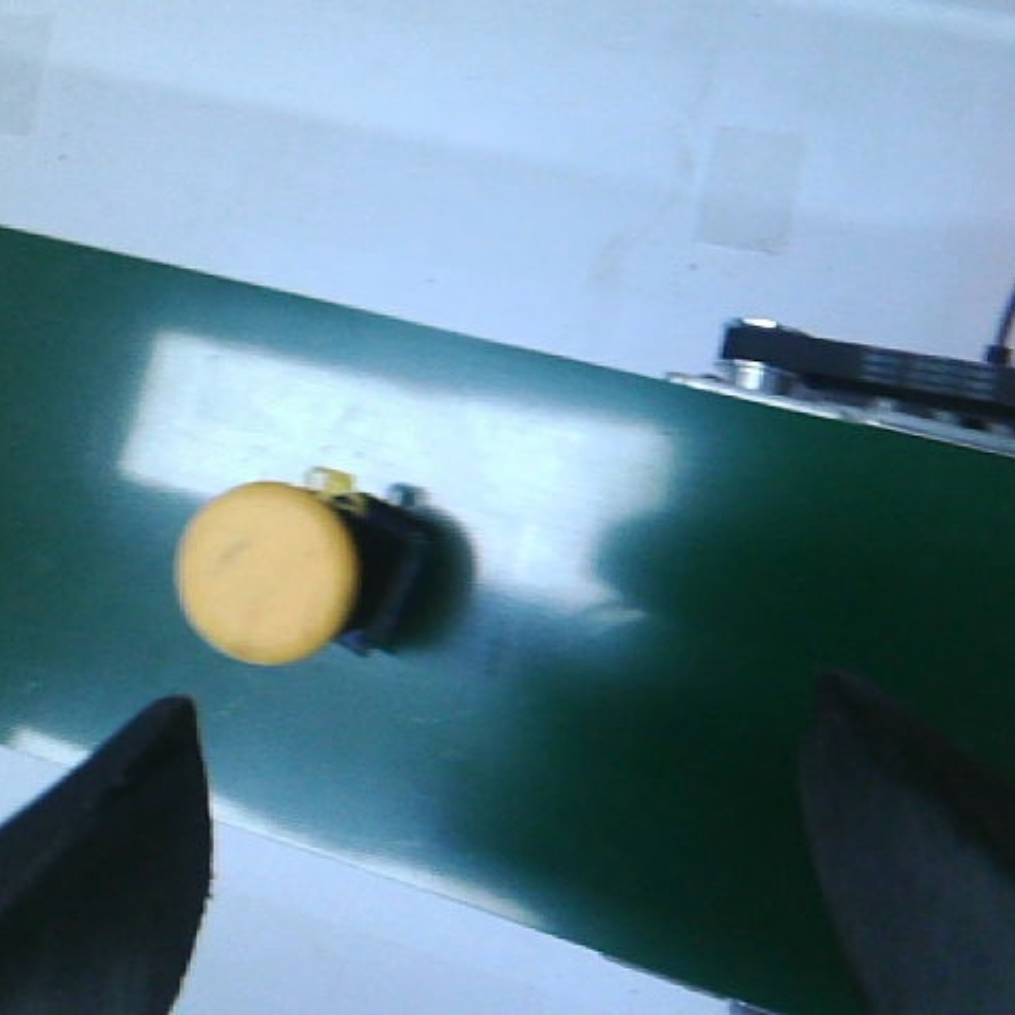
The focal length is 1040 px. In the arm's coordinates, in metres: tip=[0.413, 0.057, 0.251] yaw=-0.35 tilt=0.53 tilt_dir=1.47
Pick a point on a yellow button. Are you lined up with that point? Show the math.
Yellow button: at (269, 571)
Going straight down, the gripper lands at: (603, 698)
Error right in the image ~ -0.050 m
Error up in the image ~ 0.027 m
Image right, in the arm's axes = (cos(yaw), sin(yaw)) = (cos(-0.35), sin(-0.35)) = (0.939, -0.343)
Image up, in the arm's axes = (-sin(yaw), cos(yaw)) = (0.343, 0.939)
Move = error right * image right + error up * image up = -0.050 * (0.939, -0.343) + 0.027 * (0.343, 0.939) = (-0.038, 0.043) m
New position = tip + move = (0.413, 0.057) + (-0.038, 0.043) = (0.375, 0.100) m
Distance to move = sqrt((-0.038)**2 + 0.043**2) = 0.057 m
Lined up (within 0.02 m)? 0.057 >= 0.02, so no
